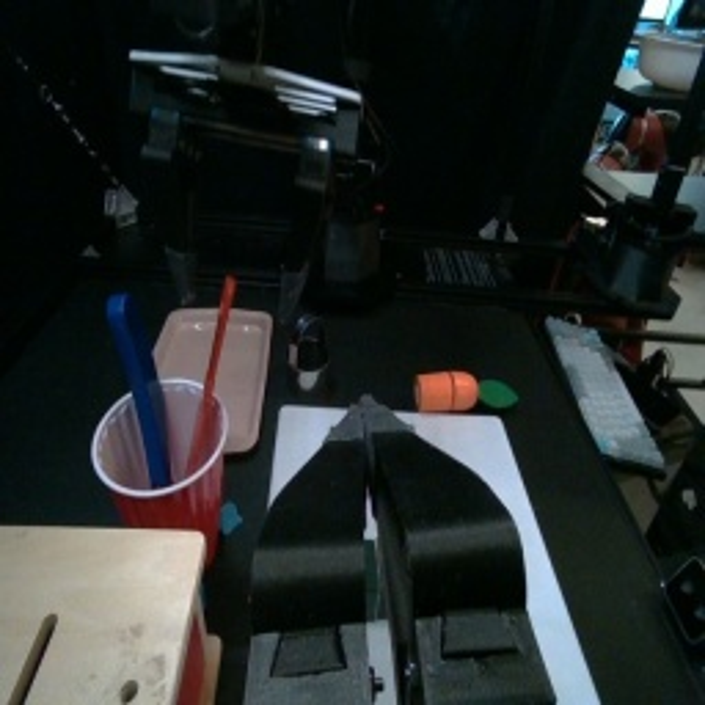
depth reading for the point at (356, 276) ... 71.6 centimetres.
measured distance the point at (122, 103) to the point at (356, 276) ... 55.0 centimetres.
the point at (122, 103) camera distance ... 83.1 centimetres.
